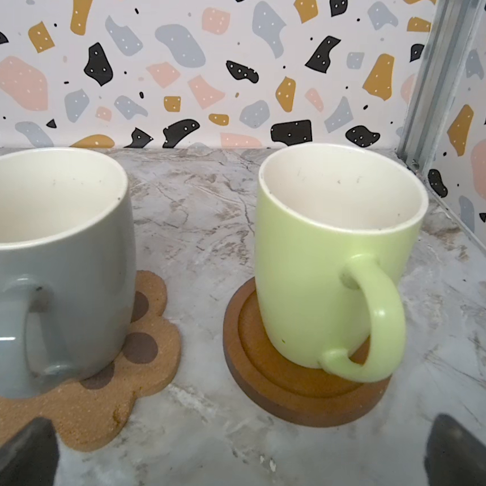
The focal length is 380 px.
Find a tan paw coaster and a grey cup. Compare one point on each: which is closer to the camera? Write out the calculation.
Tan paw coaster: at (82, 412), depth ≈ 20.1 cm
Grey cup: at (48, 258), depth ≈ 14.9 cm
Depths: 14.9 < 20.1
Closer: grey cup
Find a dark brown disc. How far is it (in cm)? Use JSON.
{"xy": [302, 387], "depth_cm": 21.6}
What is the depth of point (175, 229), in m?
0.340
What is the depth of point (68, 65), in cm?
44.8
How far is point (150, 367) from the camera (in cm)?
22.4
